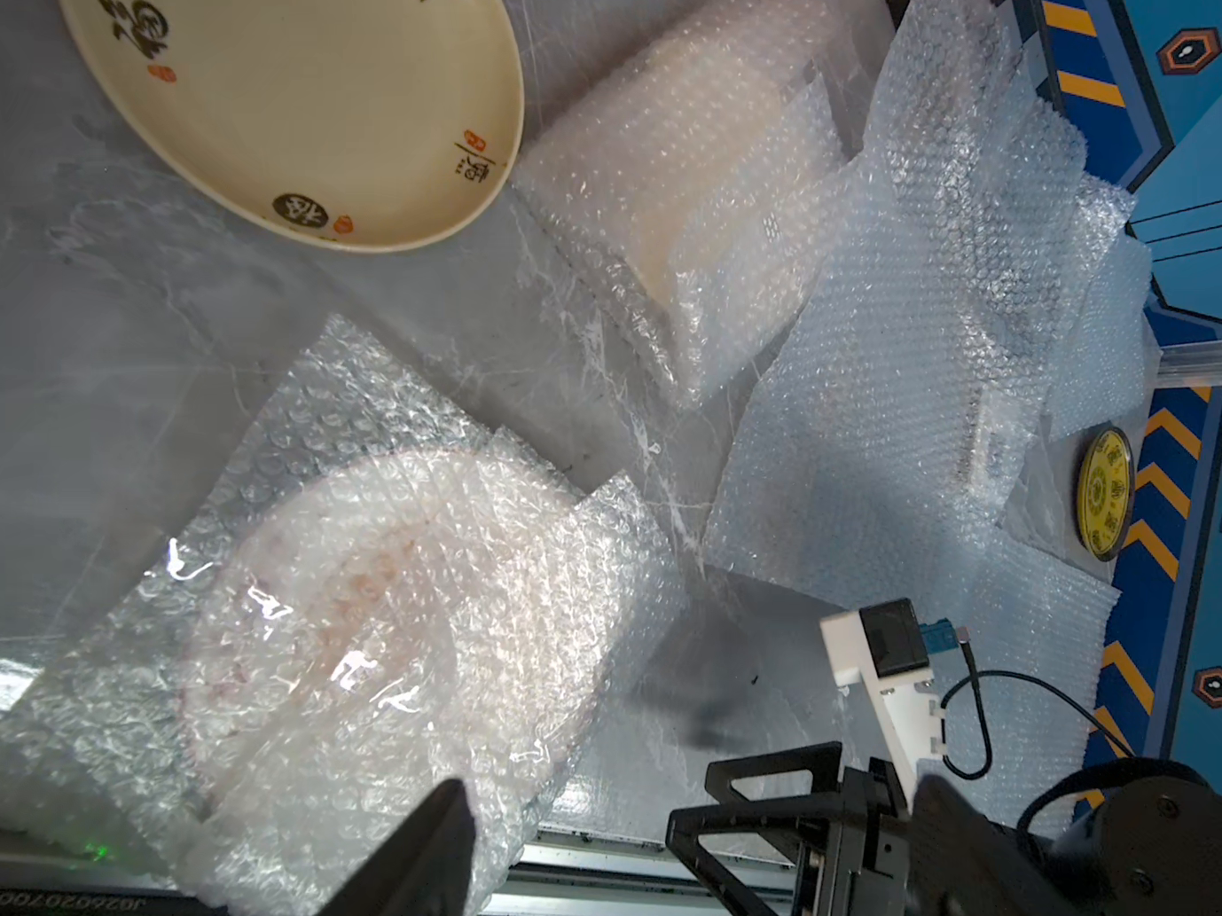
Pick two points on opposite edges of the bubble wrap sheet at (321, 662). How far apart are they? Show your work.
Real size ≈ 18.0 cm
Edges: (165, 558), (540, 810)
Apparent size = √((540 − 165)² + (810 − 558)²) = 452 px
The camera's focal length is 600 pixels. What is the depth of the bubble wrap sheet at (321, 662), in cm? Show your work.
Depth = focal length × real size / apparent size = 600 × 18.0 / 452 = 23.9 cm
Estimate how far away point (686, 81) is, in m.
0.30
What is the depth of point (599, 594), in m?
0.29
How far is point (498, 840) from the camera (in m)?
0.27
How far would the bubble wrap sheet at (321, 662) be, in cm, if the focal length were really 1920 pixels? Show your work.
Depth = focal length × real size / apparent size = 1920 × 18.0 / 452 = 76.5 cm
